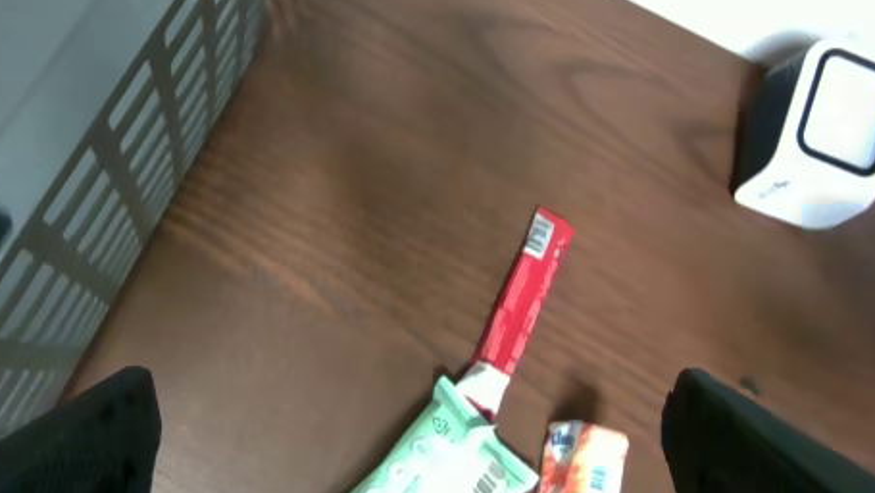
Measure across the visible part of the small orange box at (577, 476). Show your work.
Physical size ~ 5.1 cm
Endpoints: (541, 471), (621, 484)
Size in the image = sqrt((621 - 541)**2 + (484 - 471)**2) = 81 px
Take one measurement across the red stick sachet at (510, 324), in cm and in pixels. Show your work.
Physical size ~ 14.8 cm
Endpoints: (475, 404), (559, 216)
Size in the image = sqrt((559 - 475)**2 + (404 - 216)**2) = 206 px
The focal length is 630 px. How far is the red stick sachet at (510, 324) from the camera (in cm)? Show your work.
Distance = focal length * physical size / size in the image = 630 * 14.8 / 206 = 45.3 cm
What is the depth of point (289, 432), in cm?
38.3
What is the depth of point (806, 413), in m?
0.46
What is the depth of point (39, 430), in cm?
7.3
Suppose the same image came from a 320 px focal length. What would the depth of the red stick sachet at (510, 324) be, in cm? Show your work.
Distance = focal length * physical size / size in the image = 320 * 14.8 / 206 = 23.0 cm
